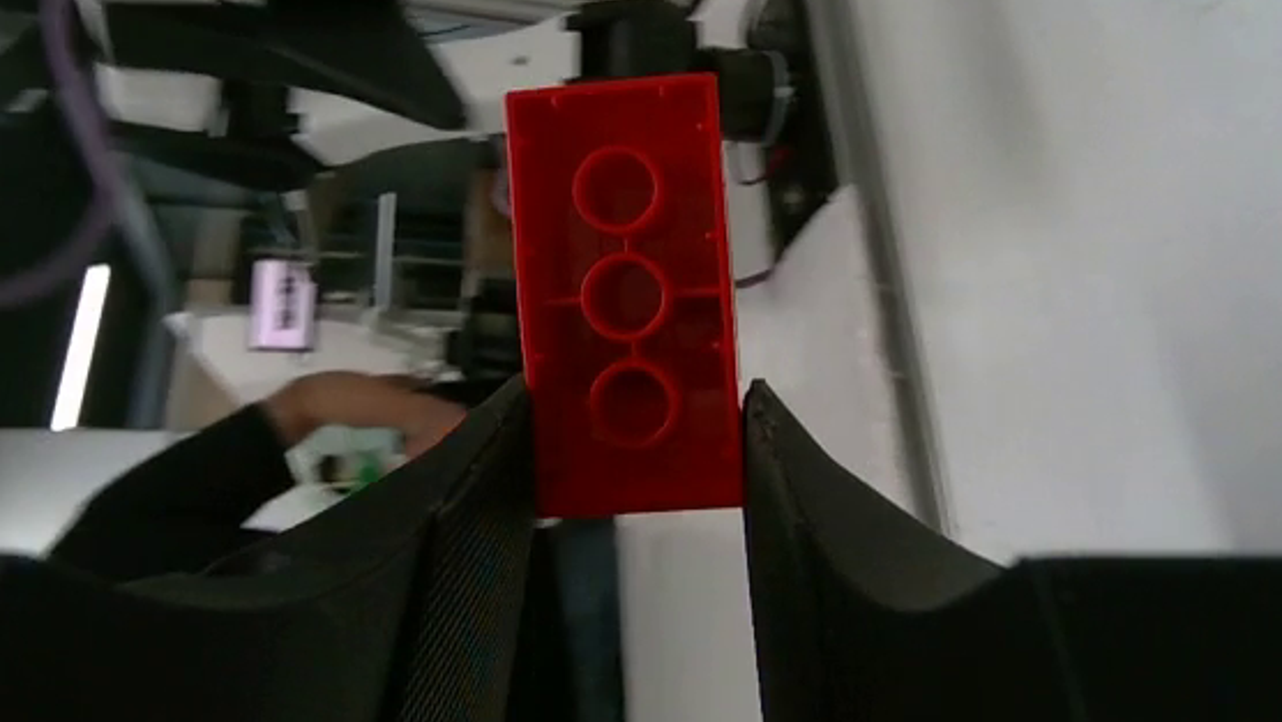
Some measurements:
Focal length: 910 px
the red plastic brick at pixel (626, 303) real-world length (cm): 6.2
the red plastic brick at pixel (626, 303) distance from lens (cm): 13.0
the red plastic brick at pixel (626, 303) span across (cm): 3.2
